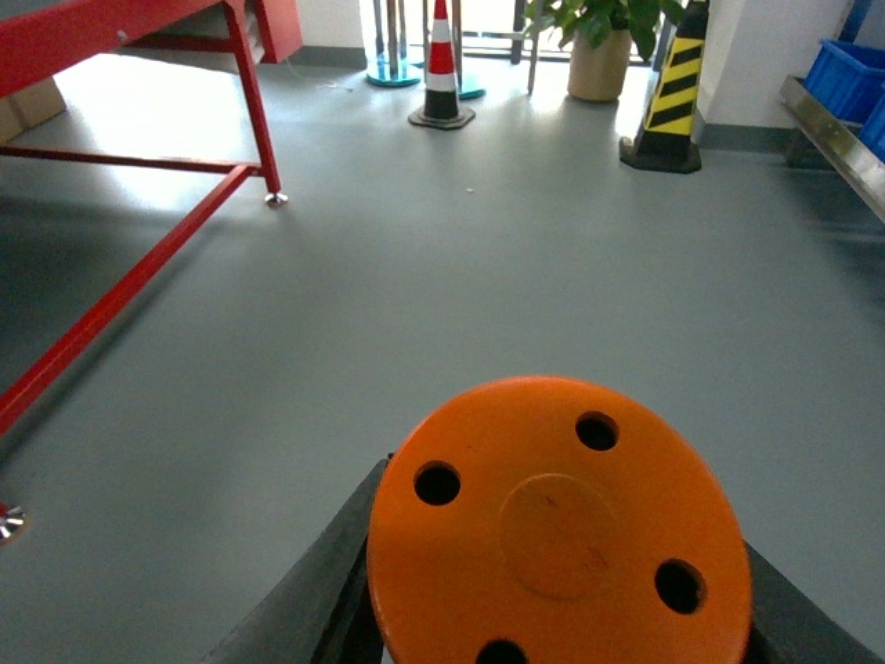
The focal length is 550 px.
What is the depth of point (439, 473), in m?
0.071
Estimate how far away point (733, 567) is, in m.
0.066
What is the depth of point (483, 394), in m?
0.073
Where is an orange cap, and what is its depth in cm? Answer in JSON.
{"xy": [553, 531], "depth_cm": 6.7}
